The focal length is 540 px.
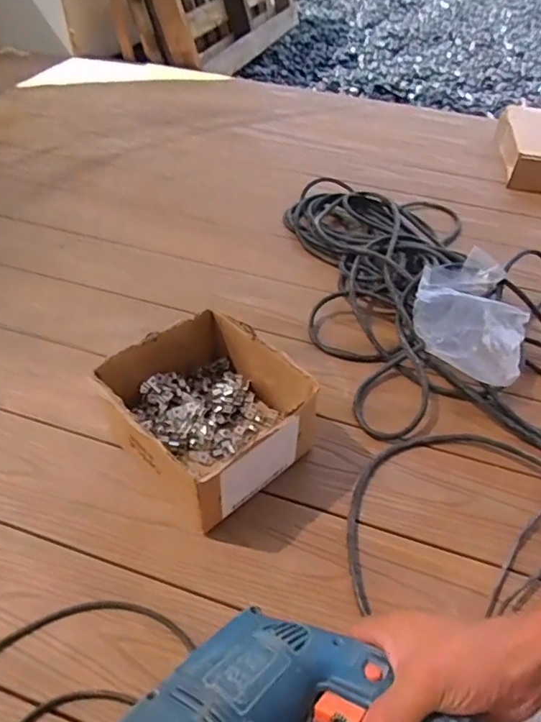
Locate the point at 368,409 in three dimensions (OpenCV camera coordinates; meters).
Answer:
(0.141, 0.070, 0.764)

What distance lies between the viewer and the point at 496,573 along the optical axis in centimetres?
59.4

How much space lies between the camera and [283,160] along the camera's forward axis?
4.303 feet

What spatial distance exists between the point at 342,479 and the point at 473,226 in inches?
27.40

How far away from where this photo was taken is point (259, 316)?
90.5 cm

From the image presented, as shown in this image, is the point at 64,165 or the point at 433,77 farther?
the point at 433,77

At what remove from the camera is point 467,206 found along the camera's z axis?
118.3 cm

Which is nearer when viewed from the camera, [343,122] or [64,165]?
[64,165]

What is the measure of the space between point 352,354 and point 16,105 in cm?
124.1

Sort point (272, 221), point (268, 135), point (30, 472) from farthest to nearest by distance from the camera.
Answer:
point (268, 135), point (272, 221), point (30, 472)

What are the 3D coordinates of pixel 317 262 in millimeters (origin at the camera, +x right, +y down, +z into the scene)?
(91, -186, 1016)

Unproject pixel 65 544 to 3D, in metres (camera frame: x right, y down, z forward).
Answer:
(-0.234, 0.211, 0.623)

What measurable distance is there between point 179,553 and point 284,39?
2236 millimetres

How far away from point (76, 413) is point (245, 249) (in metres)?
0.471

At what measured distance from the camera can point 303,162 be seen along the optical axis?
1.302m

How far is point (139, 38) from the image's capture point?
1.756m

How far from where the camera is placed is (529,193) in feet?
3.940

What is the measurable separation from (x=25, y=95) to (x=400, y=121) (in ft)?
3.469

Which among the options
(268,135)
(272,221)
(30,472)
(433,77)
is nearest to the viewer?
(30,472)

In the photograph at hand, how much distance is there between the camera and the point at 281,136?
4.594ft

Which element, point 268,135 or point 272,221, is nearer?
point 272,221

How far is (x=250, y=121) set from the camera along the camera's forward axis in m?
1.443

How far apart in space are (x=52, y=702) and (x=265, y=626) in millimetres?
268
